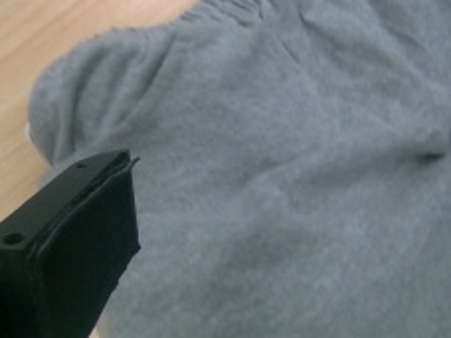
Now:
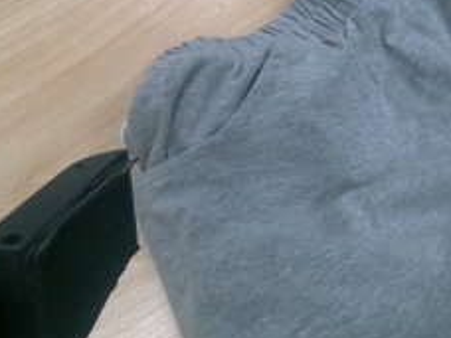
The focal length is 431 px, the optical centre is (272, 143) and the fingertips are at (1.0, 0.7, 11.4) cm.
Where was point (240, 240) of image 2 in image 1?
[151, 229]
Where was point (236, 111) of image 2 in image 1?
[141, 99]
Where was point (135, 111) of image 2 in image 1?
[34, 106]
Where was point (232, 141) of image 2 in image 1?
[140, 129]
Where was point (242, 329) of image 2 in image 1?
[152, 320]
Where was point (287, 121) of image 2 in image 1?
[198, 105]
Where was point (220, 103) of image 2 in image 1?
[124, 92]
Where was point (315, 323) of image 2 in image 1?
[226, 307]
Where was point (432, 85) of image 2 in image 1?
[351, 58]
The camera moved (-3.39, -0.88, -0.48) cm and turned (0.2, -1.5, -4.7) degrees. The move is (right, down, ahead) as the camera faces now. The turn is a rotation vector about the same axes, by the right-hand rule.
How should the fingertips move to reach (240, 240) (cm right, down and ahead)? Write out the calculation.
Match in image 1: (151, 229)
Lens distortion: small
Without the rotation = (151, 229) rotated by (-0.2, 1.5, 4.7) degrees = (156, 220)
Disparity in x = 156 − 240 = -84 px
Pixels from centre = 156 − 272 = -116 px
Depth = (focal length × move right − pixels from centre × move ahead) ÷ disparity = (431 × (-3.39) − (-116) × (-0.48)) ÷ (-84) = (-1461.09 − 55.68) ÷ (-84) = -1516.77 ÷ (-84) = 18.1 cm
Right of the camera = (x − centre x) × depth ÷ focal length = (240 − 272) × 18.1 ÷ 431 = -1.3 cm
Down from the camera = (y − centre y) × depth ÷ focal length = (240 − 143) × 18.1 ÷ 431 = 4.1 cm
From the fingertips = (right, down, depth) − fingertips = (-1.3, 4.1, 18.1) − (1.0, 0.7, 11.4) = (-2.3, 3.4, 6.7) cm
Between the fingers? no
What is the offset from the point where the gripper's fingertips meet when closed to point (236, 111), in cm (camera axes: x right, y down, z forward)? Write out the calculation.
Match in image 1: (141, 99)
Lens distortion: small
Without the rotation = (141, 99) rotated by (-0.2, 1.5, 4.7) degrees = (157, 91)
Disparity in x = 157 − 236 = -79 px
Pixels from centre = 157 − 272 = -115 px
Depth = (focal length × move right − pixels from centre × move ahead) ÷ disparity = (431 × (-3.39) − (-115) × (-0.48)) ÷ (-79) = (-1461.09 − 55.2) ÷ (-79) = -1516.29 ÷ (-79) = 19.2 cm
Right of the camera = (x − centre x) × depth ÷ focal length = (236 − 272) × 19.2 ÷ 431 = -1.6 cm
Down from the camera = (y − centre y) × depth ÷ focal length = (111 − 143) × 19.2 ÷ 431 = -1.4 cm
From the fingertips = (right, down, depth) − fingertips = (-1.6, -1.4, 19.2) − (1.0, 0.7, 11.4) = (-2.6, -2.1, 7.8) cm
Between the fingers? no
